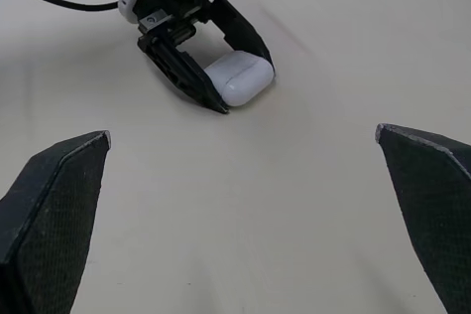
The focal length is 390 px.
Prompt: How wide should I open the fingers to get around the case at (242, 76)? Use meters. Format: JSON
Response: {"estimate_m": 0.049}

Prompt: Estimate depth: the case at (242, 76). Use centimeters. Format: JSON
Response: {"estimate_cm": 30.8}

